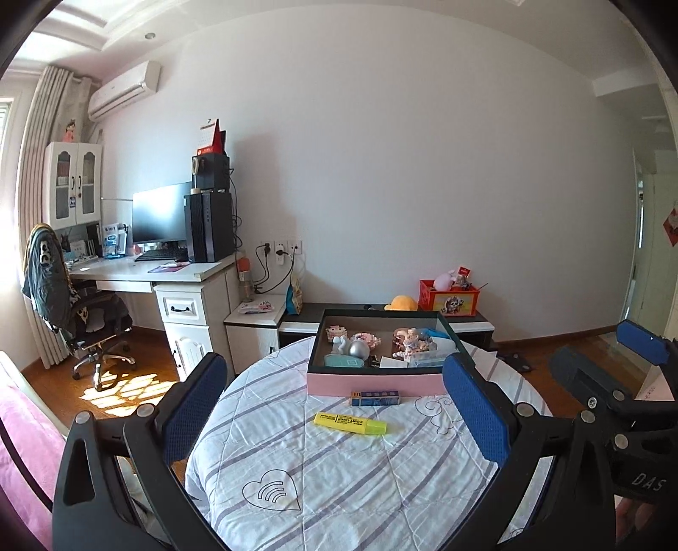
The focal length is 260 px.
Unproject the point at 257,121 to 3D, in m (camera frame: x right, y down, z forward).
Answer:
(-0.474, -0.991, 1.376)

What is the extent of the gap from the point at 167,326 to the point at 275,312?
0.602 metres

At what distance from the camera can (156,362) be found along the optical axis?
1505 mm

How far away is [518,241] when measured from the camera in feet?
4.871

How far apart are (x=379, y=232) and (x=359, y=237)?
12.4 cm

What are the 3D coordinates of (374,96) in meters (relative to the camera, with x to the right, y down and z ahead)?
(0.258, -1.121, 1.312)

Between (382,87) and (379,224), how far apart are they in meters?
0.896

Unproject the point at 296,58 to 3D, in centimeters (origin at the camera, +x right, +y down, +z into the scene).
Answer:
(-23.9, -144.4, 124.9)

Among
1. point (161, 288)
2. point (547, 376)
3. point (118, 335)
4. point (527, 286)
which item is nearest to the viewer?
point (161, 288)

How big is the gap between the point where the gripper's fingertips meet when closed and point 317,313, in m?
1.393

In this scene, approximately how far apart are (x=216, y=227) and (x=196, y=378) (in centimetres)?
134.3

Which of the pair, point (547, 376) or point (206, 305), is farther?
point (547, 376)

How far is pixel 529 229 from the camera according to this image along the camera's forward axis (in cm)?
145.6

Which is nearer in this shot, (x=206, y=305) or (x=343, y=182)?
(x=206, y=305)

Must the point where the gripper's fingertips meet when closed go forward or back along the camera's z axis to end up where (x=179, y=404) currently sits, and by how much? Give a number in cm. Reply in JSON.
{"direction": "back", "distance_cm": 6.2}

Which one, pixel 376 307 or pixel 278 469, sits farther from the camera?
pixel 376 307

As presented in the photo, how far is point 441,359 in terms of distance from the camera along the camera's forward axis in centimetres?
39.2

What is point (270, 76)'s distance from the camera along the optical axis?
128.9 centimetres

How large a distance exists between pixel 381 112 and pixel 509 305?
1599mm

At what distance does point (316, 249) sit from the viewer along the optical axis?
156.9 cm

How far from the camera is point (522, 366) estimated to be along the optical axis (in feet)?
4.698

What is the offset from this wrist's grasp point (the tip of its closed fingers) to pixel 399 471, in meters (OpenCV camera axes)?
(0.083, 0.204, 0.120)

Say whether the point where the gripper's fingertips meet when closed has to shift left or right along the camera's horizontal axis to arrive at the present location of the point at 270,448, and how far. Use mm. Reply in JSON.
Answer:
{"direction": "left", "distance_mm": 82}

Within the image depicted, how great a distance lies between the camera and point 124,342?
1550mm

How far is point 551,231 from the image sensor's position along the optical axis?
4.725ft

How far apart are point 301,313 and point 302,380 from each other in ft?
3.487

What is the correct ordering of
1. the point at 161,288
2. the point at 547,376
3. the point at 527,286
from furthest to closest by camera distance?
the point at 527,286 > the point at 547,376 > the point at 161,288
